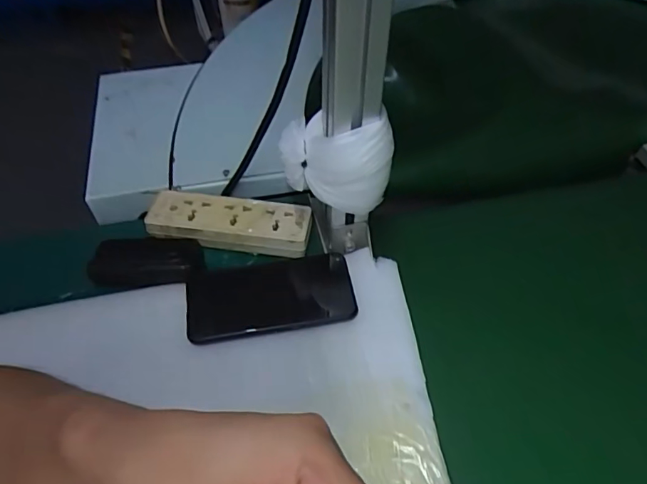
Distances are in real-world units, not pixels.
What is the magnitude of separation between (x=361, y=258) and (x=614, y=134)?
0.43 metres

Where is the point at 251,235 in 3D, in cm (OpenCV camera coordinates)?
(-7.3, -0.7, 50.9)

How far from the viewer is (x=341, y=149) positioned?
0.41 metres

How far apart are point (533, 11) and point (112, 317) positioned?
0.89 metres

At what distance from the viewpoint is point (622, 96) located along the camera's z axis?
754 millimetres

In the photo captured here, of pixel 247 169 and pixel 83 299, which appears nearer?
pixel 83 299

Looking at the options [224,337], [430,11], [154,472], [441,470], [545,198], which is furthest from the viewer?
[430,11]

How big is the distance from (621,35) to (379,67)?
78.6 centimetres

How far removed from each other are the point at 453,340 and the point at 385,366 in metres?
0.30

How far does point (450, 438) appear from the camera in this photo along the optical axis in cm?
71.5

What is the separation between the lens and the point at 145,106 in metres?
0.67

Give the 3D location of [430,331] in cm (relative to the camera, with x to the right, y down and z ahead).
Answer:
(15.4, 12.9, 71.7)

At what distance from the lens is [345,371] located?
1.441 feet

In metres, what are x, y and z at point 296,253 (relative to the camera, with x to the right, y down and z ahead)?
(-0.028, 0.012, 0.514)

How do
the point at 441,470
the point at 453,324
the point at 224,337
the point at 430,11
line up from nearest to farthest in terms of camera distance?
the point at 441,470 < the point at 224,337 < the point at 453,324 < the point at 430,11

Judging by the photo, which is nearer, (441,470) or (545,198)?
(441,470)

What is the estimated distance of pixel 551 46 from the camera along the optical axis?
920mm

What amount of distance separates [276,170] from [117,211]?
0.18 m

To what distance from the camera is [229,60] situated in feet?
2.89

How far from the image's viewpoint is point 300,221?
0.52 metres

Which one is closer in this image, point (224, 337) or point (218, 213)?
point (224, 337)

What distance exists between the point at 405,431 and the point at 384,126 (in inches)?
9.82

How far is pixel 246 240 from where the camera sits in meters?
0.52
